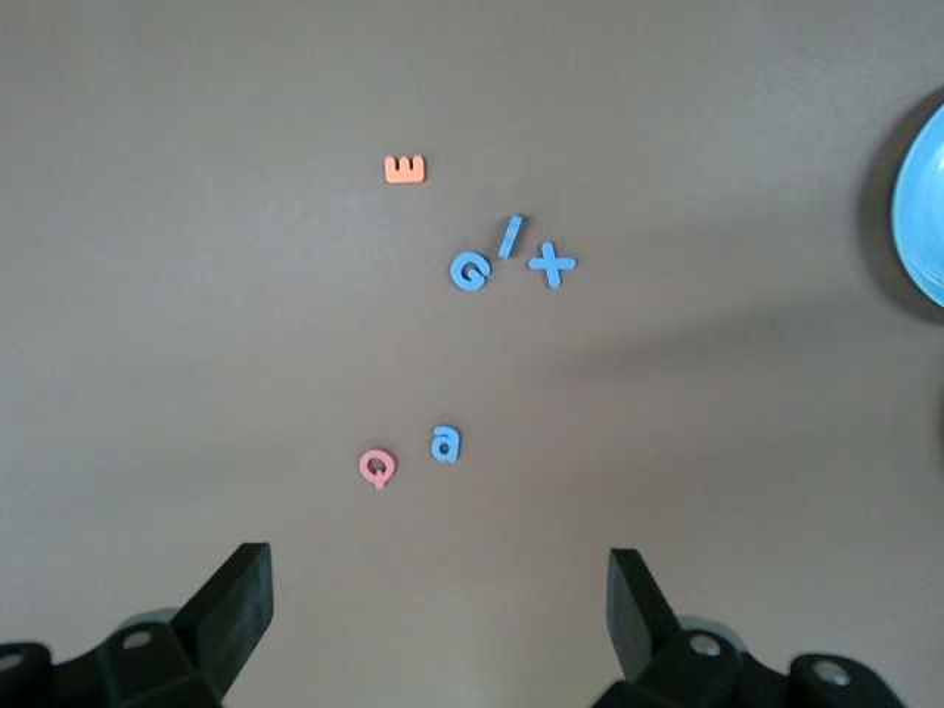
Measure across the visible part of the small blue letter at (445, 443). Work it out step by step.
Real size ≈ 3.5 cm
Edge pixels: (445, 425), (445, 462)
Size in pixels = 462 - 425 = 37 px
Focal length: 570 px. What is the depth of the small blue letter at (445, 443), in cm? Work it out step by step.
Depth = focal length × real size / size in pixels = 570 × 3.5 / 37 = 53.9 cm
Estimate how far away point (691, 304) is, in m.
0.485
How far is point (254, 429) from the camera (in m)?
0.540
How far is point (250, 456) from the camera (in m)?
0.546
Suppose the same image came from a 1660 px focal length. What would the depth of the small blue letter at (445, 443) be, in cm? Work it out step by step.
Depth = focal length × real size / size in pixels = 1660 × 3.5 / 37 = 157.0 cm
